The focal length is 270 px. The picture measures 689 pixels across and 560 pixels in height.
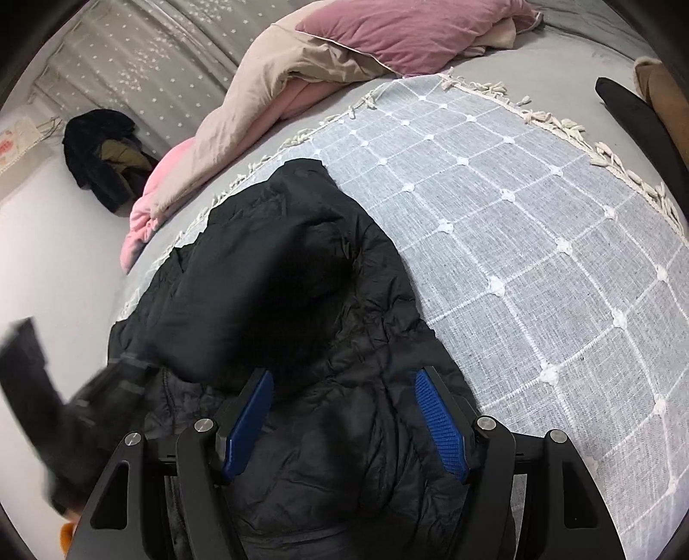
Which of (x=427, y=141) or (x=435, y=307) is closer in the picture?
(x=435, y=307)

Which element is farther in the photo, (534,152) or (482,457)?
(534,152)

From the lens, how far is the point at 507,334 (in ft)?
0.516

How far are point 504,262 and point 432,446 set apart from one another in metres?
0.145

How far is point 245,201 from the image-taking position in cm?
39.8

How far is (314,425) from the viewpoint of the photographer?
0.159 m

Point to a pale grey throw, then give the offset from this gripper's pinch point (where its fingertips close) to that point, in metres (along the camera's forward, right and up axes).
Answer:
(538, 224), offset (0.047, 0.168, 0.102)

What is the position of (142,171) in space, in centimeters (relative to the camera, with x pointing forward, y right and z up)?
(144.5, -156.1, 100.4)

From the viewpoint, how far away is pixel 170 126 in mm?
1424

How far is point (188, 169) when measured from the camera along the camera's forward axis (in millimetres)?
683

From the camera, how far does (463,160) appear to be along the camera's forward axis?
0.823 ft

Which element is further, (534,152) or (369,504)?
(534,152)

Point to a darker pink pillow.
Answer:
(400, 30)

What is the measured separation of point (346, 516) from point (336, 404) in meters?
0.077

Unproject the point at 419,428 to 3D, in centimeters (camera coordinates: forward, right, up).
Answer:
(14.0, 4.6, -7.6)

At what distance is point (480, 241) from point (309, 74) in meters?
0.638

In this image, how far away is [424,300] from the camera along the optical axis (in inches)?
7.96

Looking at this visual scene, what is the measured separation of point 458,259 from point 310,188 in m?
0.173

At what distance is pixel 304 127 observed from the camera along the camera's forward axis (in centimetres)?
53.3
